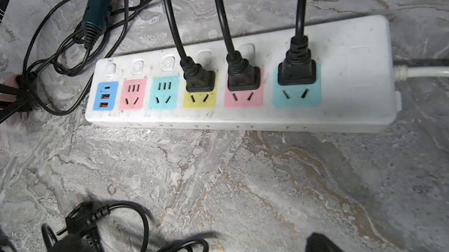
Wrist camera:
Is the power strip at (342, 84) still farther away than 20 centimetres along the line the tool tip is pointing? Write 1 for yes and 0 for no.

0

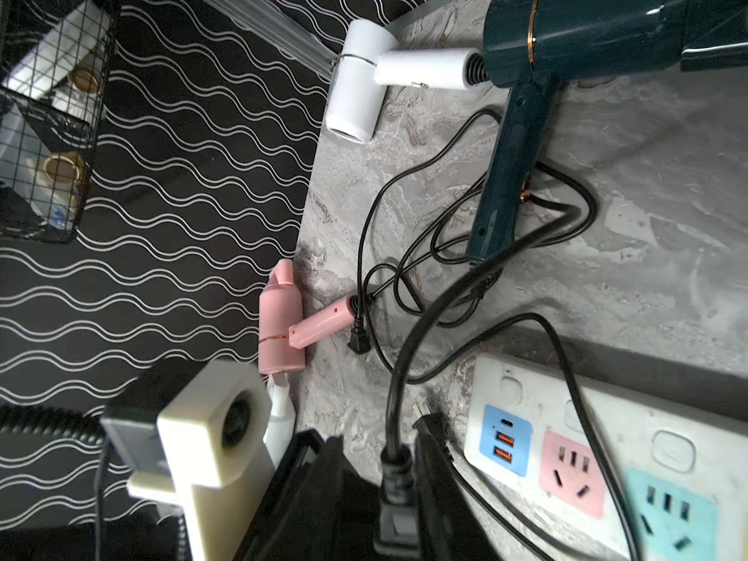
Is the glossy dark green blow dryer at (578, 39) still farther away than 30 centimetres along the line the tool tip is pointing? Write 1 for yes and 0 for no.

0

